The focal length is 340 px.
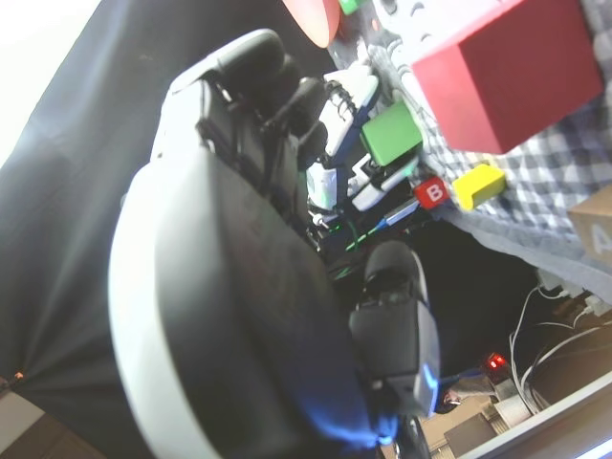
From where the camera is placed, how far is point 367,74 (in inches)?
9.68

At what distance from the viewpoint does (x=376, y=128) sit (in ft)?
0.807
